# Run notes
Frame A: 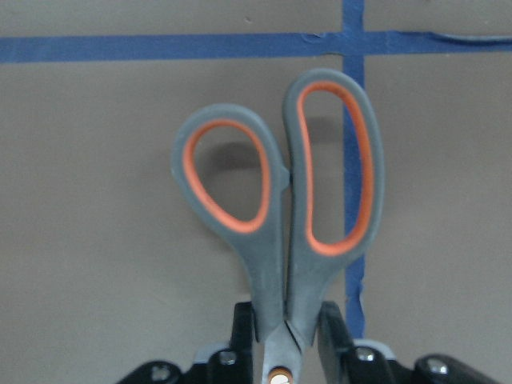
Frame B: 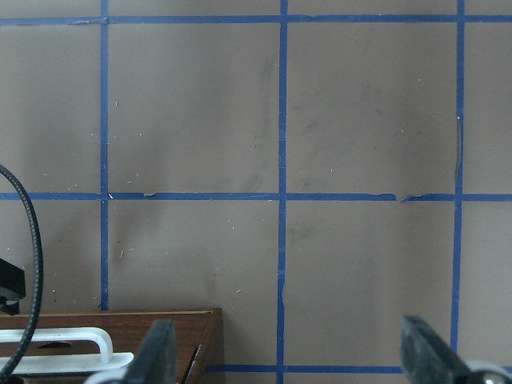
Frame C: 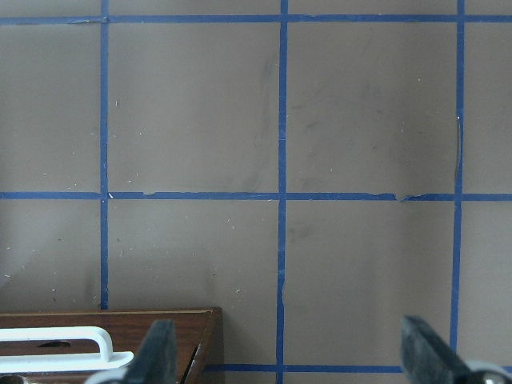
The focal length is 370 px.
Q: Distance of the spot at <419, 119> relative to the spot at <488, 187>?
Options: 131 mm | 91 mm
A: 131 mm
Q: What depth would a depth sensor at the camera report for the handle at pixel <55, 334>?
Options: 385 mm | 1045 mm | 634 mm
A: 385 mm
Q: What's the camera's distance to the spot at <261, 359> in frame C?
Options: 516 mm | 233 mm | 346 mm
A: 516 mm
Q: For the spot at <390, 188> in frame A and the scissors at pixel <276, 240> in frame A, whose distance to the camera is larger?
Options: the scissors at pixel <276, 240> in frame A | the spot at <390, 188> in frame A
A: the spot at <390, 188> in frame A
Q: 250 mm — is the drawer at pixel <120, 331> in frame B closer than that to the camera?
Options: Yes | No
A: No
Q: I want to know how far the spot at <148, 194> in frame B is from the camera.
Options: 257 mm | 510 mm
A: 510 mm
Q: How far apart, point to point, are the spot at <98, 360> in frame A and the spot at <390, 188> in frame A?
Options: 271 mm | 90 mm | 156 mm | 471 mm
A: 156 mm
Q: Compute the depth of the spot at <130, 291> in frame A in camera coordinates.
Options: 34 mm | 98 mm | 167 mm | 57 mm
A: 167 mm
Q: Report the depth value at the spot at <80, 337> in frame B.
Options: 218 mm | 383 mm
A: 383 mm
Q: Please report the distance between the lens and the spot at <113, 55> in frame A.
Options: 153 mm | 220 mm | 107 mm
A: 153 mm
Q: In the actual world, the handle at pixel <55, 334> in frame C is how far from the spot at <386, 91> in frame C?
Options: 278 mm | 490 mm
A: 490 mm
